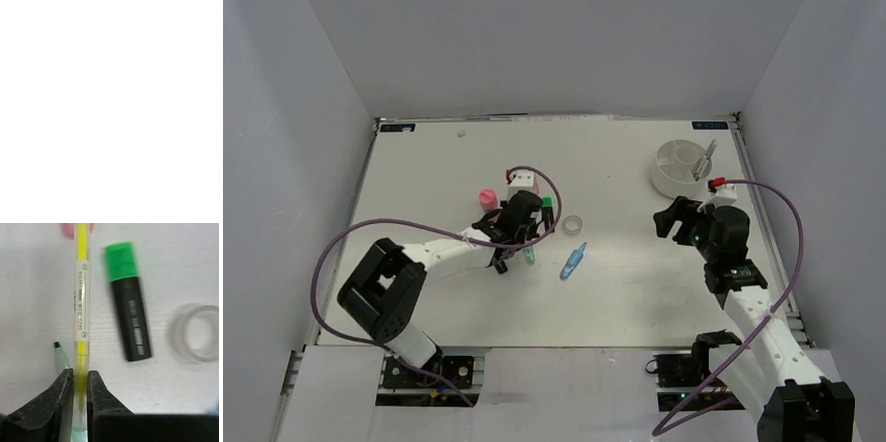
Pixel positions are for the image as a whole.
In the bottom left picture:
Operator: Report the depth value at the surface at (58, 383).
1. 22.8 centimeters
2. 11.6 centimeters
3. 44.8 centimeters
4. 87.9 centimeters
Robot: 2
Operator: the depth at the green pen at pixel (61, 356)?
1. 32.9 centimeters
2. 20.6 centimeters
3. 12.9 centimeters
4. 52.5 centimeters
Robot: 2
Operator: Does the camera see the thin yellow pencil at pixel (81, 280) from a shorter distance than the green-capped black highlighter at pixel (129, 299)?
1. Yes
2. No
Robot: 1
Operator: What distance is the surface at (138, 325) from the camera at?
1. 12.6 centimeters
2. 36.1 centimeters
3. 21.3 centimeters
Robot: 3
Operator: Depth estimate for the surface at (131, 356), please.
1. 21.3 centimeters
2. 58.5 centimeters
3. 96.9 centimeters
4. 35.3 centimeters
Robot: 1
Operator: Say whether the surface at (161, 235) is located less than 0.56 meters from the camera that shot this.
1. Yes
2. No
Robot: 1
